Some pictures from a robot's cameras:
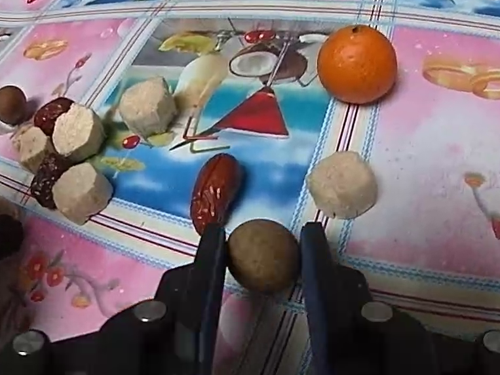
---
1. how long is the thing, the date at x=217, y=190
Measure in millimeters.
approx. 31mm
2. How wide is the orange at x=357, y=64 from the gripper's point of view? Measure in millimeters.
approx. 33mm
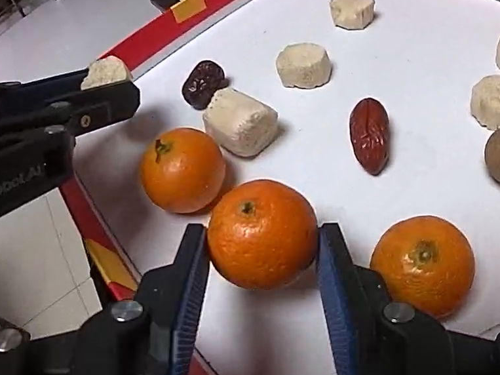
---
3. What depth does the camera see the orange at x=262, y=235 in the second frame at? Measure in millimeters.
approx. 105mm
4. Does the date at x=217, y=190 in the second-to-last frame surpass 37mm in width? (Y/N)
N
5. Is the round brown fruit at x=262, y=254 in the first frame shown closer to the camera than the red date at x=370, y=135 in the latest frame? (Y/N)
Y
